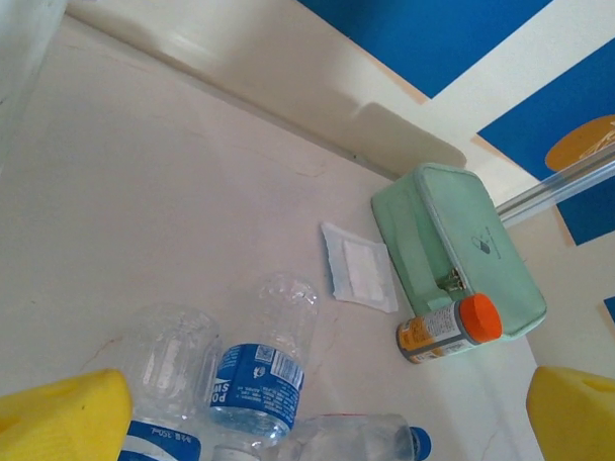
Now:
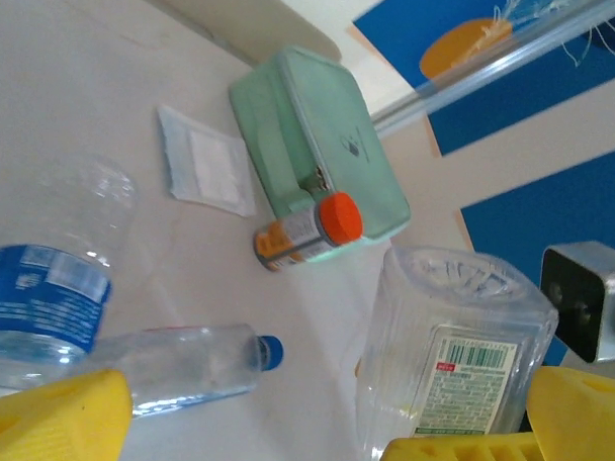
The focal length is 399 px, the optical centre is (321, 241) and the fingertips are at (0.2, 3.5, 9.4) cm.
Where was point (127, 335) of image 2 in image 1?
[314, 417]
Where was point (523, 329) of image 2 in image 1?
out of view
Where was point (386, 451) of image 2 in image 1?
out of view
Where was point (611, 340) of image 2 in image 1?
out of view
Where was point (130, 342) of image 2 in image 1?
[319, 424]
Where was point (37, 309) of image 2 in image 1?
[265, 394]
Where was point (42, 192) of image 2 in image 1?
[260, 303]
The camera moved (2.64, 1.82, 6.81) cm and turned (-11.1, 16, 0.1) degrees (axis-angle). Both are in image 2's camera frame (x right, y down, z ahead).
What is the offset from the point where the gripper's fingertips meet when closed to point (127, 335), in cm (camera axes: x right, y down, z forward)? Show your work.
Same point in image 1: (314, 417)
Lens distortion: small
Corrected for the turn = (314, 417) rotated by (11.1, -16, -0.1) degrees = (203, 336)
Shift in x = 203 - 127 = 76 px
Pixels from centre = 203 - 321 = -118 px
Depth = (focal length · move right - pixels from centre · move ahead) / shift = (399 · 2.64 - (-118) · 6.81) / 76 = (1053.36 - (-803.58)) / 76 = 1856.94 / 76 = 24.4 cm
Right of the camera = (x - centre x) · depth / focal length = (127 - 321) · 24.4 / 399 = -11.9 cm
Down from the camera = (y - centre y) · depth / focal length = (335 - 241) · 24.4 / 399 = 5.7 cm
From the fingertips = (right, down, depth) - fingertips = (-11.9, 5.7, 24.4) - (0.2, 3.5, 9.4) = (-12.1, 2.2, 15.0) cm
Between the fingers? no
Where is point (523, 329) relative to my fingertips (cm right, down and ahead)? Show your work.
Same point in image 1: out of view, so can't triangulate
Depth by eye ≈ 13.7 cm
Right of the camera = (x - centre x) · depth / focal length = (523 - 321) · 13.7 / 399 = 6.9 cm
Down from the camera = (y - centre y) · depth / focal length = (329 - 241) · 13.7 / 399 = 3.0 cm
From the fingertips = (right, down, depth) - fingertips = (6.9, 3.0, 13.7) - (0.2, 3.5, 9.4) = (6.7, -0.5, 4.3) cm
Between the fingers? no
